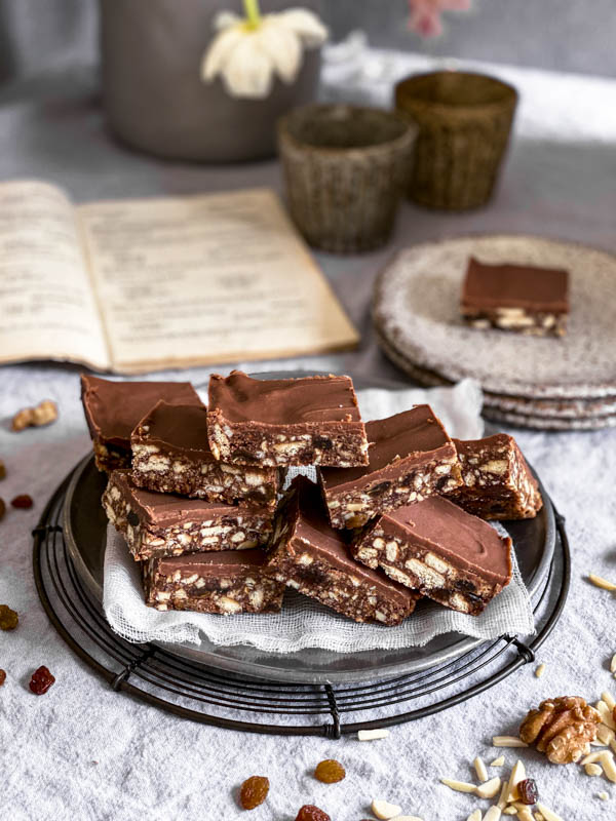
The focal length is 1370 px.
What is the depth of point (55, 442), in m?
0.75
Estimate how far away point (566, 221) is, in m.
1.01
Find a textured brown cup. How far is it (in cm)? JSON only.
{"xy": [345, 173], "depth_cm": 88.8}
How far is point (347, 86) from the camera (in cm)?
120.9
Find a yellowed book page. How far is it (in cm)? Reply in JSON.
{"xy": [206, 281], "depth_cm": 89.9}
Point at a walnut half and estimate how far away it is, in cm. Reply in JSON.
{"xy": [562, 728], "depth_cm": 56.1}
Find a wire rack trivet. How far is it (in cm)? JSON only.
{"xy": [259, 694], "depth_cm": 58.3}
